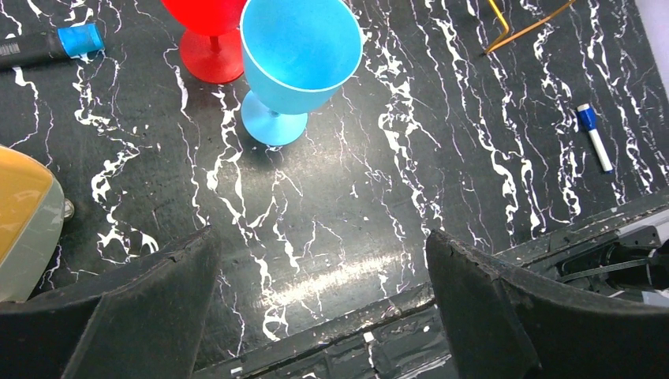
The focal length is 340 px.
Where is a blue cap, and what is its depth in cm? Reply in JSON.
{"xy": [80, 37], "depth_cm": 32.9}
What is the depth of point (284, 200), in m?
0.38
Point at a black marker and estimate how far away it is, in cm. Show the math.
Position in the image: (31, 49)
Edges: (48, 32), (52, 60)
Size in the image = √((52 - 48)² + (60 - 32)²) = 28 px
Actual size ≈ 2.6 cm
Depth = focal length · actual size / size in the image = 340 · 2.6 / 28 = 31.6 cm
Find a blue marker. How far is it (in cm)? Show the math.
Position in the image: (586, 114)
Edges: (582, 105), (612, 170)
Size in the image = √((612 - 582)² + (170 - 105)²) = 72 px
Actual size ≈ 11.0 cm
Depth = focal length · actual size / size in the image = 340 · 11.0 / 72 = 51.9 cm
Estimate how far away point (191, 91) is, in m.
0.37
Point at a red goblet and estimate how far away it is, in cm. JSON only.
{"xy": [210, 46], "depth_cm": 37.2}
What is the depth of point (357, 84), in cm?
42.1
